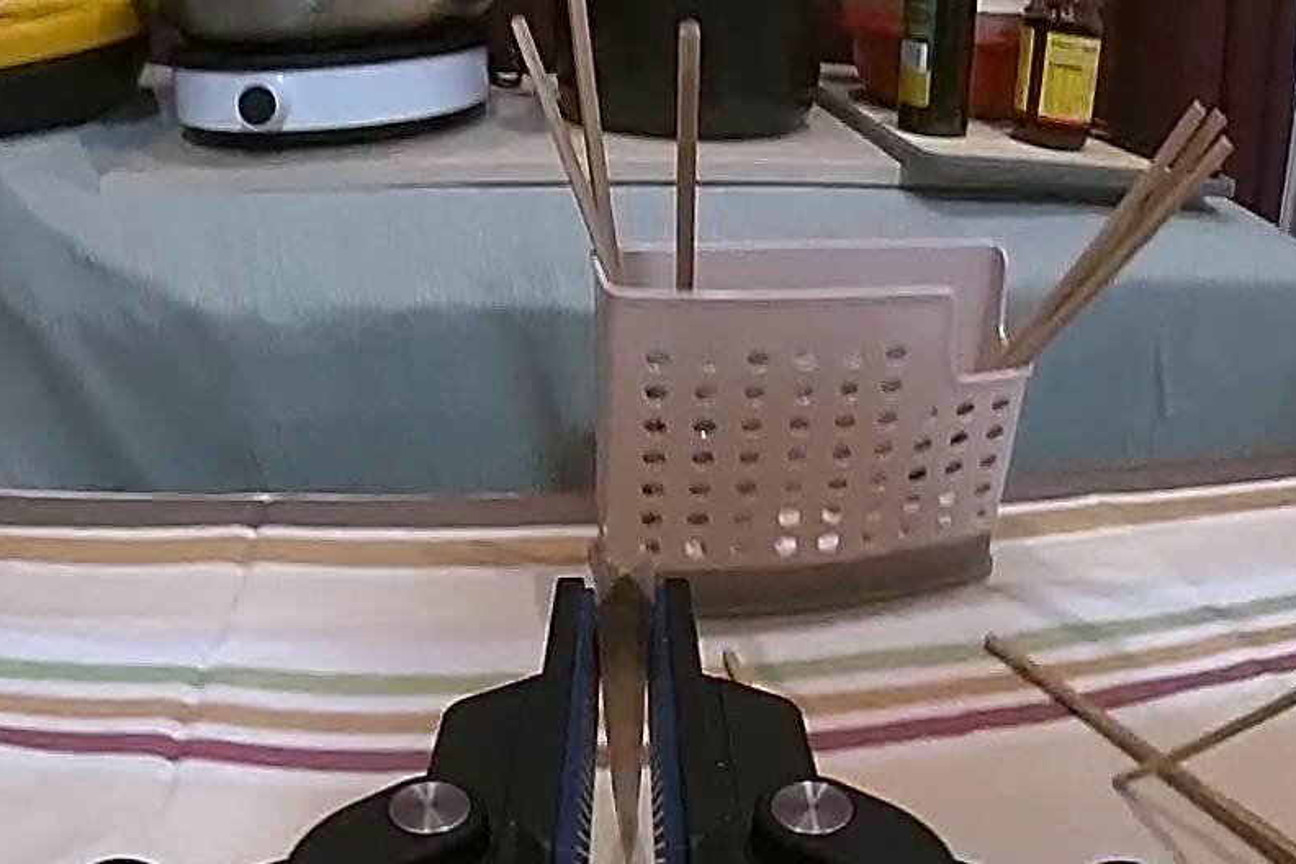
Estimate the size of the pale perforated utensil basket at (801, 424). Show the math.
Actual size ≈ 15.8 cm
Opposite edges: (809, 246), (816, 602)
Size in the image = √((816 - 809)² + (602 - 246)²) = 356 px
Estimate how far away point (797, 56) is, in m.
0.75
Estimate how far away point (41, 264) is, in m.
0.58
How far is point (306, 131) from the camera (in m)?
0.67
